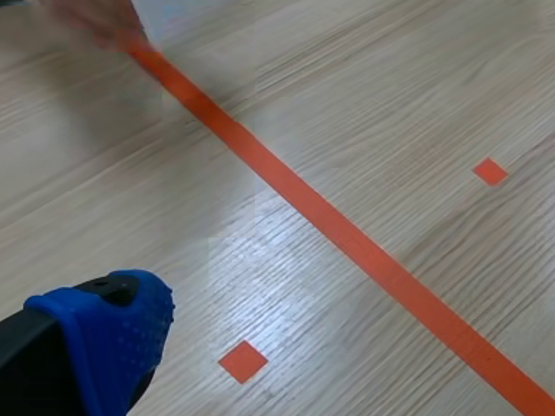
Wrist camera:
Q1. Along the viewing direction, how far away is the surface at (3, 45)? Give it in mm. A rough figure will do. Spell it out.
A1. Four hundred ninety-nine millimetres

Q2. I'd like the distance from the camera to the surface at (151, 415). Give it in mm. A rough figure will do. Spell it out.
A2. Two hundred ninety-seven millimetres

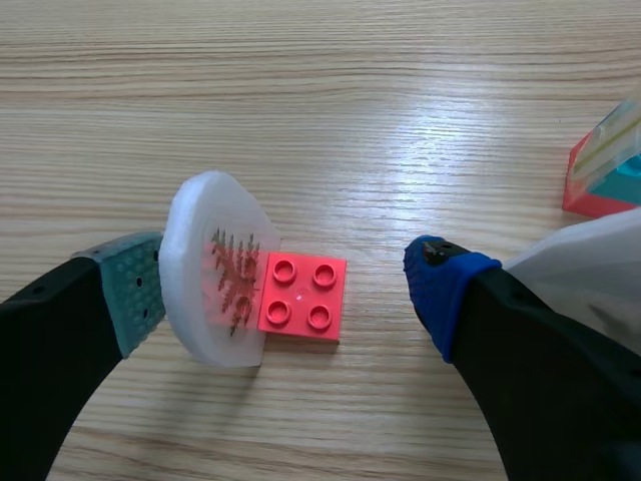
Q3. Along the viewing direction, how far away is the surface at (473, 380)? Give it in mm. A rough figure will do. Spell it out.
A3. One hundred millimetres

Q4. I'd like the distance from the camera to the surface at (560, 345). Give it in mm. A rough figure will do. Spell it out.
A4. Sixty-nine millimetres

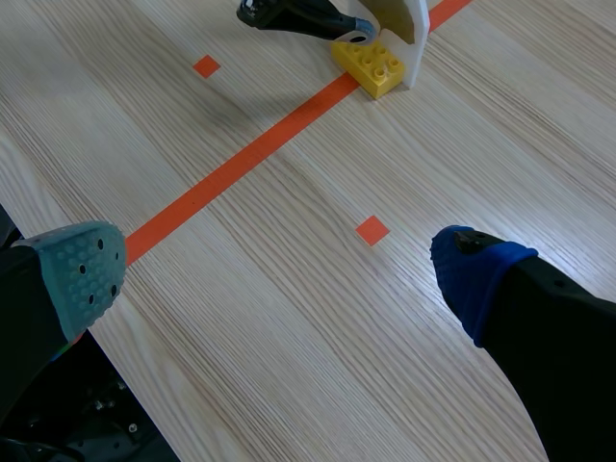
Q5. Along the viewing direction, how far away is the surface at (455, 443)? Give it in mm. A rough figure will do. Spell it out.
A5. Two hundred fifty-one millimetres

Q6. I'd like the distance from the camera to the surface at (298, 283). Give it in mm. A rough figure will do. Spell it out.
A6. Two hundred eighty-six millimetres

